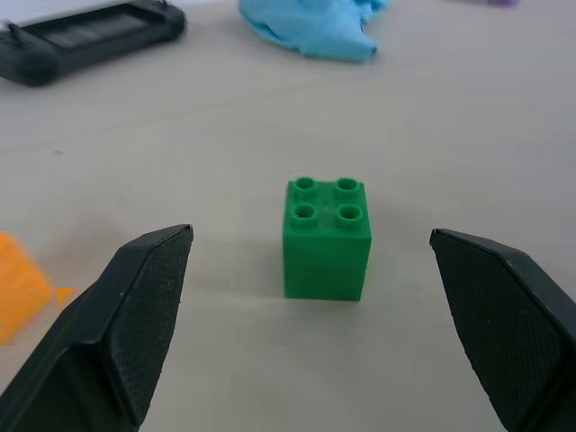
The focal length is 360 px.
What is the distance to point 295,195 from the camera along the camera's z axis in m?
0.15

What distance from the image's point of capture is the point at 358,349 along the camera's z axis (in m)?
0.13

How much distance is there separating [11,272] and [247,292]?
0.304 feet

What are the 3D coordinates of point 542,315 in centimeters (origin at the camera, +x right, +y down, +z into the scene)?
(4.4, 1.7, 6.1)

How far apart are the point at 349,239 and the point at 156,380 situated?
0.258 feet

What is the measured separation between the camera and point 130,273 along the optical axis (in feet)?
0.22

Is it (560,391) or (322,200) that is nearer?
(560,391)

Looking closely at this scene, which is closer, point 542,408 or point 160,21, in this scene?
point 542,408

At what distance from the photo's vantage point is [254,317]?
0.14 m

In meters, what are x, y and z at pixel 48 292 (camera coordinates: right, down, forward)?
(-0.106, 0.033, 0.155)

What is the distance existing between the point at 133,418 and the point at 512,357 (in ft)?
0.24

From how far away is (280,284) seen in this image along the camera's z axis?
15.6 centimetres

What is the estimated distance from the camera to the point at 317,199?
14.6cm

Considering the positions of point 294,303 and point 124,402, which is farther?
point 294,303

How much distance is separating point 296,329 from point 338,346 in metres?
0.02

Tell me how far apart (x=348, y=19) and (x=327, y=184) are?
0.29m

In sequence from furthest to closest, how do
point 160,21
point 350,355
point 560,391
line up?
1. point 160,21
2. point 350,355
3. point 560,391

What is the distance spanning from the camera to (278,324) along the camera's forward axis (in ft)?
0.46

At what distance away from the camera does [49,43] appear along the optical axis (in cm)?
36.7

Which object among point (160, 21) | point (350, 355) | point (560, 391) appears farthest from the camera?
point (160, 21)

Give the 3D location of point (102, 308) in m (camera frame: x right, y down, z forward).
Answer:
(-0.032, 0.016, 0.060)

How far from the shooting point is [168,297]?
0.08m

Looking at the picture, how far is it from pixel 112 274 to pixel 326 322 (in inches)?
3.66
